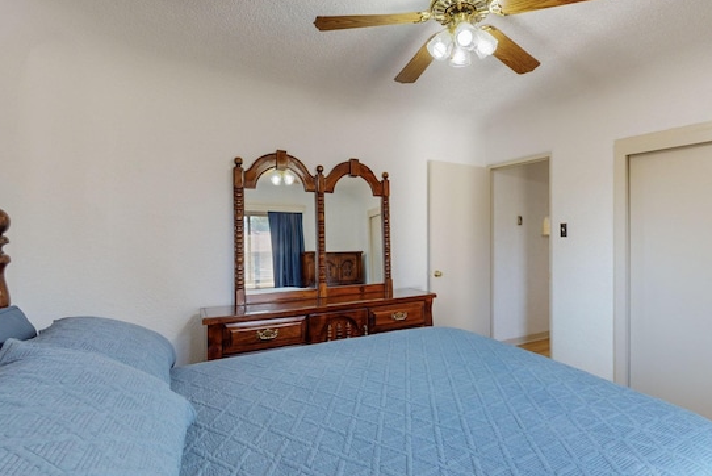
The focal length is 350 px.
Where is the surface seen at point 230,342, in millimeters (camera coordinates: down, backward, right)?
(649, -2244, -778)

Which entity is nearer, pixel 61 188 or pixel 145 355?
pixel 145 355

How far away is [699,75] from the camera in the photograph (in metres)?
2.18

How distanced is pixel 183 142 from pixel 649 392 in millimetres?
3745

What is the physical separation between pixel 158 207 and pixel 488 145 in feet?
10.2

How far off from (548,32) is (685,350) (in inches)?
89.5

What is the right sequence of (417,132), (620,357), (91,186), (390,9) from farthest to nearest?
(417,132)
(620,357)
(91,186)
(390,9)

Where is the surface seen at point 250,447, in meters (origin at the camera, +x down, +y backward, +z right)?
(0.51, -0.88, -0.26)

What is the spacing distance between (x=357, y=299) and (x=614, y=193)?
6.95 feet

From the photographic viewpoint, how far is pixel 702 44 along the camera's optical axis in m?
2.01

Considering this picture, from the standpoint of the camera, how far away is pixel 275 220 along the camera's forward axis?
8.94 ft

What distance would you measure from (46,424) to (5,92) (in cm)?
218

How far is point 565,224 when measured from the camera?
295 cm

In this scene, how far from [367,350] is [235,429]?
730 millimetres

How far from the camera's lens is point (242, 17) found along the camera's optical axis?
1887mm

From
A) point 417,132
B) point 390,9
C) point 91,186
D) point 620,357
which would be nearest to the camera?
point 390,9

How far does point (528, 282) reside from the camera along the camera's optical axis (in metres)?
4.10

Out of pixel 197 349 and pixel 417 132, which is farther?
pixel 417 132

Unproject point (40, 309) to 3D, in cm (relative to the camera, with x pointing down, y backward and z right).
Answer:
(40, -205, -176)

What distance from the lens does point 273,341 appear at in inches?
92.8

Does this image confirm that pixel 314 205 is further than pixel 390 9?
Yes

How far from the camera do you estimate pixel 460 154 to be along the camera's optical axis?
3.57 m

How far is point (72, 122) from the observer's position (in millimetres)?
2129
